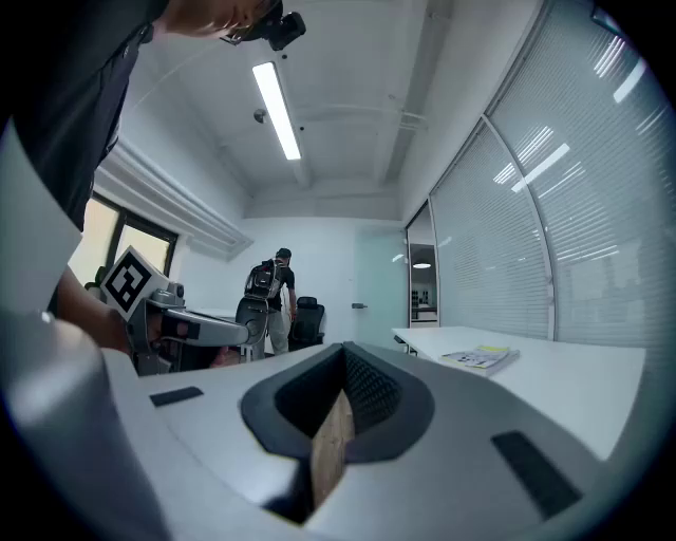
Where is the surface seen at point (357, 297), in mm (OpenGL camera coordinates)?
(251, -447, -2330)

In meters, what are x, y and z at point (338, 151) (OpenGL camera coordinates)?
(-0.034, 1.876, -2.257)

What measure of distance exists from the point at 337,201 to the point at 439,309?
2324mm

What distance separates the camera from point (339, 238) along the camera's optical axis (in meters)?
2.535

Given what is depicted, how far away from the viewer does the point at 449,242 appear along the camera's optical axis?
1.307 metres

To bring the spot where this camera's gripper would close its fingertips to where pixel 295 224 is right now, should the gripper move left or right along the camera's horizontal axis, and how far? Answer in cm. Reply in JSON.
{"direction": "left", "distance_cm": 77.8}

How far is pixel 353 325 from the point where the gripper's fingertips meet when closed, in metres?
2.307

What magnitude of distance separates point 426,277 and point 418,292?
32.1 centimetres

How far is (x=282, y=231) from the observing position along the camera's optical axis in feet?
8.671

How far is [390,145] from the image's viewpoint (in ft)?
6.170

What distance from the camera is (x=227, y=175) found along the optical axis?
225.4 centimetres

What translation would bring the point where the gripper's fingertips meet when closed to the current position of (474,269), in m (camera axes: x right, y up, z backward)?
(0.993, 0.033, -0.865)

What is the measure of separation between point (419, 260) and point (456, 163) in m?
1.992

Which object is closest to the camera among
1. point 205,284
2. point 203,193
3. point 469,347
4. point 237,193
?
point 469,347

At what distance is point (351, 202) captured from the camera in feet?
8.911

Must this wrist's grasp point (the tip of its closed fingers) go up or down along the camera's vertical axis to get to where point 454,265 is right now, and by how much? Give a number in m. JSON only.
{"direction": "up", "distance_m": 0.066}

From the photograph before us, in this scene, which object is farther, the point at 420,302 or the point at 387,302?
the point at 420,302

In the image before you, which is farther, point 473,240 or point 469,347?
point 473,240

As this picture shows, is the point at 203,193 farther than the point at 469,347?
Yes

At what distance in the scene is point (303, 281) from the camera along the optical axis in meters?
2.431

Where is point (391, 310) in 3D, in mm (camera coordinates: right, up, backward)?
(755, -638, -2272)

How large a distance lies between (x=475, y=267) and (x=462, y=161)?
904 mm

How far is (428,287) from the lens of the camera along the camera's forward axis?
2729 mm

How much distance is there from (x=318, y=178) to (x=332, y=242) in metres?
1.398

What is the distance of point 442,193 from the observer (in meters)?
1.388

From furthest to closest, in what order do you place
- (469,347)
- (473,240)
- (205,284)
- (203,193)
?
(205,284) > (203,193) > (473,240) > (469,347)

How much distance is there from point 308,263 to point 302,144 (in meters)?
1.862
